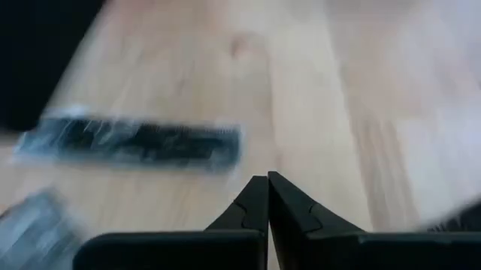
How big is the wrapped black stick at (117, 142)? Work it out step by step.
Real size ≈ 12.6 cm
Edges: (23, 135), (239, 151)
Apparent size = √((239 - 23)² + (151 - 135)²) = 217 px
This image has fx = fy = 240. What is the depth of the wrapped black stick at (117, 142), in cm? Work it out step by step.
Depth = focal length · real size / apparent size = 240 · 12.6 / 217 = 13.9 cm
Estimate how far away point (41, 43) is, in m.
0.166
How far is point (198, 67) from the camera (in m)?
0.161
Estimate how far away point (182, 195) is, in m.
0.125
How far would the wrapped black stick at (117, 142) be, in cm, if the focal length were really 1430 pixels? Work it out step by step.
Depth = focal length · real size / apparent size = 1430 · 12.6 / 217 = 83.0 cm
